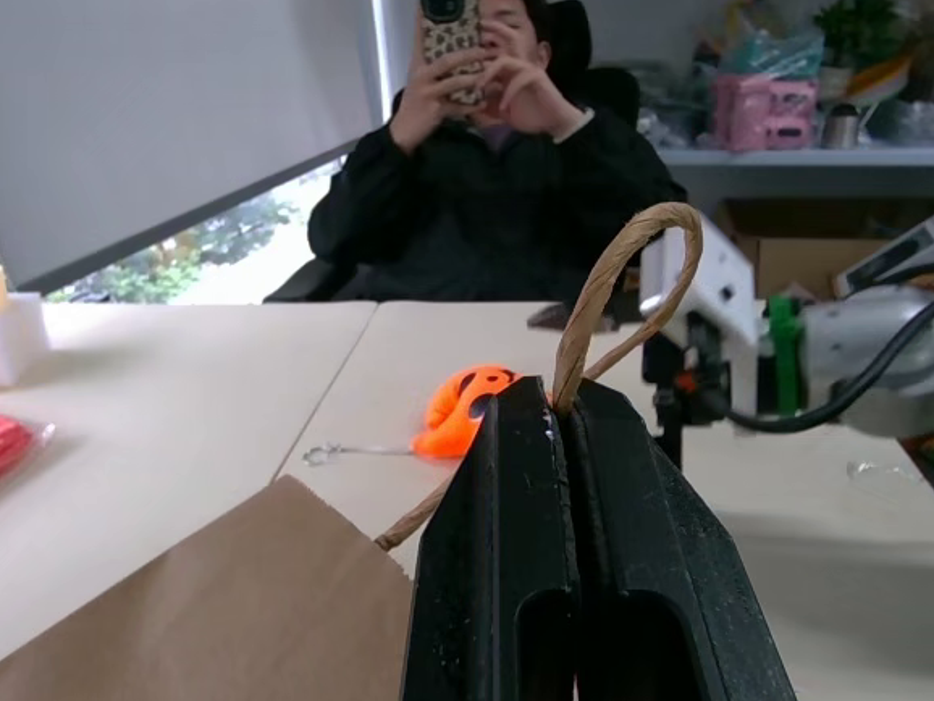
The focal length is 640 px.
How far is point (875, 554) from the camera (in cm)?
33.2
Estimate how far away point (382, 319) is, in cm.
63.6
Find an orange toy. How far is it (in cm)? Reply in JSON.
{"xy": [458, 406], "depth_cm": 41.4}
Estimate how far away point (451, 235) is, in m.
0.951
